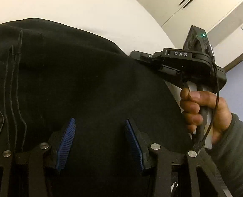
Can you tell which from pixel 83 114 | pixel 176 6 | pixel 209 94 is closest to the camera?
pixel 83 114

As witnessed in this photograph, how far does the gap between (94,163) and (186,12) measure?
1591 millimetres

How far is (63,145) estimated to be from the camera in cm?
7.6

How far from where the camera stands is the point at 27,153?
2.51 inches

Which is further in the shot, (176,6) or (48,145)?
(176,6)

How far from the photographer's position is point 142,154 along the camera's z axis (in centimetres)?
7.7

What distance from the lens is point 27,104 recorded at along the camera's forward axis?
0.307 ft

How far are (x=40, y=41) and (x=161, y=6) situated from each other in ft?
5.632

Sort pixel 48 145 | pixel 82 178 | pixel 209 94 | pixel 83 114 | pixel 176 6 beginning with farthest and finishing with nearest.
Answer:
pixel 176 6 → pixel 209 94 → pixel 83 114 → pixel 82 178 → pixel 48 145

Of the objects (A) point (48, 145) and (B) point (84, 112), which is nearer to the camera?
(A) point (48, 145)

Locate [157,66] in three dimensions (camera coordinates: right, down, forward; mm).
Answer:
(64, -53, 217)

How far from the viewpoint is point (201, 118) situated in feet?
0.575

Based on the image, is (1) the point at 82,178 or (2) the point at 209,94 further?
(2) the point at 209,94

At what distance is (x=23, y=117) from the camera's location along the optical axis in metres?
0.087

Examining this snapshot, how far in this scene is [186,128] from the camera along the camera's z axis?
181 mm

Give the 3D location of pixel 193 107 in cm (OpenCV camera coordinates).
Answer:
(11.0, 1.5, 17.5)

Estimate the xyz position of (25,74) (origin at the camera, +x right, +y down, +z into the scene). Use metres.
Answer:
(-0.091, -0.023, 0.099)

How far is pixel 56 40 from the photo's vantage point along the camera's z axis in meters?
0.124

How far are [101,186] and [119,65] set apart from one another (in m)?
0.147

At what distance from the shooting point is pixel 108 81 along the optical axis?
15.5 centimetres

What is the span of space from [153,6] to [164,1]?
0.590 ft

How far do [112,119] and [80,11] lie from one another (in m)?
0.257
